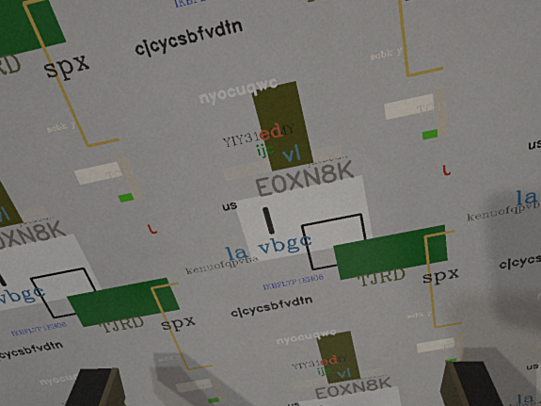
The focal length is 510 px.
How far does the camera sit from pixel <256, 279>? Approx. 11.9 centimeters
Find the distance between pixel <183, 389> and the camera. Approx. 13.8 centimeters
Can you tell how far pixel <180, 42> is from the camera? Approx. 9.4 centimeters
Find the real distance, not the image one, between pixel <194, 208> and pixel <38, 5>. Approx. 4.7 centimeters
